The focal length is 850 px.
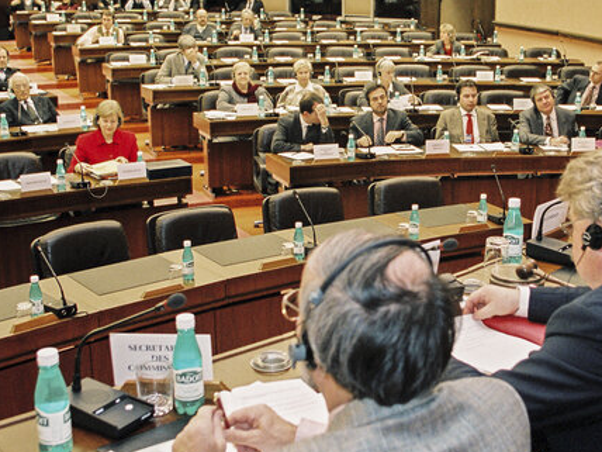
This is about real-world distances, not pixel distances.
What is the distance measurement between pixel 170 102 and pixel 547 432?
7.85 meters

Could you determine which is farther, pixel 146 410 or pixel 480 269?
pixel 480 269

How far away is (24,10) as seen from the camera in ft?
59.9

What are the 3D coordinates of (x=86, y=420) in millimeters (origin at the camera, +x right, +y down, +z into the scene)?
(-550, 499, 2261)

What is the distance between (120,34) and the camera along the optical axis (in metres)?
12.6

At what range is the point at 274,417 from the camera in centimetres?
180

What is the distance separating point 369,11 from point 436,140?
1168cm

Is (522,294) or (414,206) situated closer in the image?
(522,294)

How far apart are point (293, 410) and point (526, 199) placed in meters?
4.77

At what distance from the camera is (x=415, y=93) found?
9.25 metres

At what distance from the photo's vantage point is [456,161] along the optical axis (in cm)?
628

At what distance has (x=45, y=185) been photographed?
17.7 ft

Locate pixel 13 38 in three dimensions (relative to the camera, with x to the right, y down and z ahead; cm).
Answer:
(-682, -446, 2056)

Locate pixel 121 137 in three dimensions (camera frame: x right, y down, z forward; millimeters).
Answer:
(-1312, -653, 6334)

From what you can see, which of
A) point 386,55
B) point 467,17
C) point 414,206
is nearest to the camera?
point 414,206

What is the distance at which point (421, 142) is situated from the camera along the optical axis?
271 inches

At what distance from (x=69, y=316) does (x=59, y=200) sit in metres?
2.33

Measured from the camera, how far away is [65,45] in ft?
44.8

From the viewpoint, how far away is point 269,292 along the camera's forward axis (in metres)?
3.83

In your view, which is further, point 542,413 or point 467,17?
point 467,17

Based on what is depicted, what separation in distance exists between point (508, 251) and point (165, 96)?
6234 millimetres

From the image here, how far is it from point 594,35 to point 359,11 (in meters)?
6.67

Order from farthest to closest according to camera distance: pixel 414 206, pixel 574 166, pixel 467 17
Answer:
1. pixel 467 17
2. pixel 414 206
3. pixel 574 166
